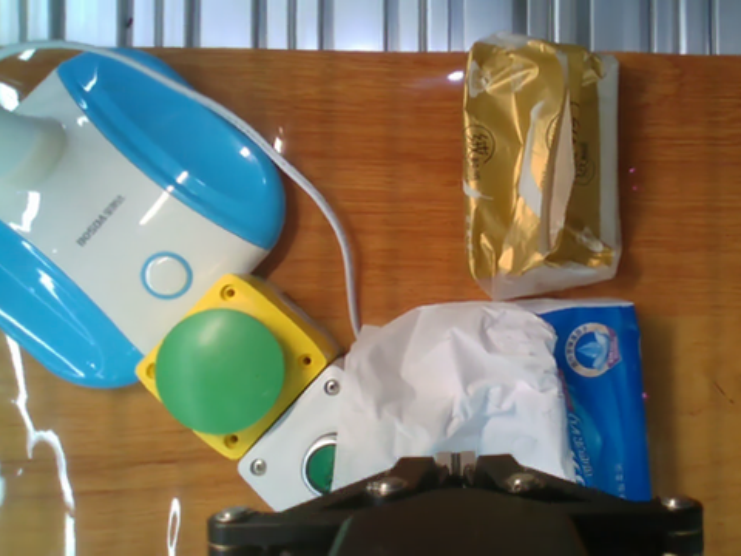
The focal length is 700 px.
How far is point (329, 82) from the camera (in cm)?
42.6
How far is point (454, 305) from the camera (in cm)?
39.7
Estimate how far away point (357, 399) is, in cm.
35.0
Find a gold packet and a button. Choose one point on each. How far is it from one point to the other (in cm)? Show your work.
Gold packet: pixel (542, 85), depth ≈ 38.8 cm
Button: pixel (167, 277), depth ≈ 38.8 cm
Offset in the image plane ≈ 23.4 cm
Depth offset = 38.8 − 38.8 = 0.0 cm
Distance = √(offset in the image plane² + depth offset²) = √(23.4² + 0.0²) = 23.4 cm
